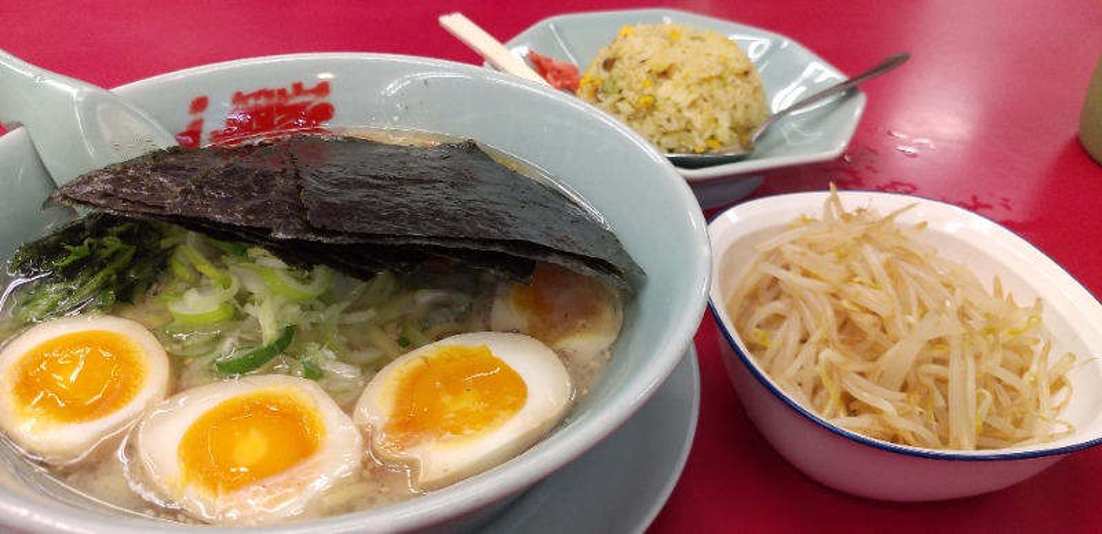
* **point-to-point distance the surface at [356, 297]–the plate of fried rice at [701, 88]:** 225 millimetres
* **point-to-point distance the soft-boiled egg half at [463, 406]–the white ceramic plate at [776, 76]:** 316 millimetres
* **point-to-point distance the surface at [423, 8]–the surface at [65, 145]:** 304 millimetres
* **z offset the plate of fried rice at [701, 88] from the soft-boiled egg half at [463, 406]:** 179 millimetres
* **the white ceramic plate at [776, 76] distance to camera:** 521 millimetres
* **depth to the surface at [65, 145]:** 306 millimetres
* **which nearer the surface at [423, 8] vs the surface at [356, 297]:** the surface at [356, 297]
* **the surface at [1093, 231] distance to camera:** 439 millimetres
